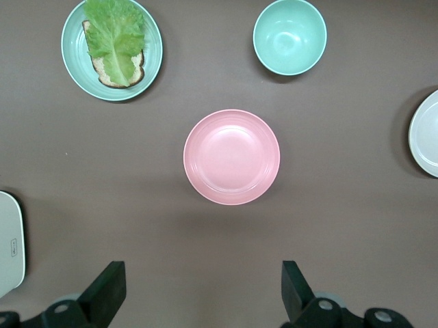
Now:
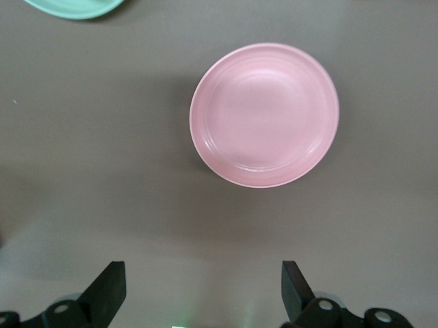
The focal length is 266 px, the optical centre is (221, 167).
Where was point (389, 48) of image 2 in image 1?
[304, 109]
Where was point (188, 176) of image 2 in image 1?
[183, 201]
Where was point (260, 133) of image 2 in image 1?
[231, 167]
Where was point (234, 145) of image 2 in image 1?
[214, 176]
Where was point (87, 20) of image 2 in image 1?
[121, 101]
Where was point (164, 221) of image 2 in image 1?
[164, 241]
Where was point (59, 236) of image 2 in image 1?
[79, 259]
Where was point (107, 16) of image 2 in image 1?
[133, 99]
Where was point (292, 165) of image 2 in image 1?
[255, 188]
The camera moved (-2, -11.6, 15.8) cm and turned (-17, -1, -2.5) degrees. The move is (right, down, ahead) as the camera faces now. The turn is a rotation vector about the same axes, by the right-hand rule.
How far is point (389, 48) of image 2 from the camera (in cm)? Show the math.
Match in image 1: (304, 109)
Lens distortion: small
With the camera's turn undone = (304, 109) rotated by (17, 1, 2.5) degrees = (324, 22)
Disparity in x = 324 - 389 = -65 px
Pixels from centre = 324 - 221 = 103 px
Depth = (focal length × move right - pixels from centre × move ahead) / disparity = (266 × (-2) - 103 × 15.8) / (-65) = (-532 - 1627.4) / (-65) = -2159.4 / (-65) = 33.2 cm
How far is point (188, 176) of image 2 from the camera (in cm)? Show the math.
Match in image 1: (183, 201)
Lens distortion: small
With the camera's turn undone = (183, 201) rotated by (17, 1, 2.5) degrees = (188, 120)
Disparity in y = 120 - 176 = -56 px
Pixels from centre = 120 - 167 = -47 px
Depth = (focal length × move down - pixels from centre × move ahead) / disparity = (266 × (-11.6) - (-47) × 15.8) / (-56) = (-3085.6 - (-742.6)) / (-56) = -2343 / (-56) = 41.8 cm
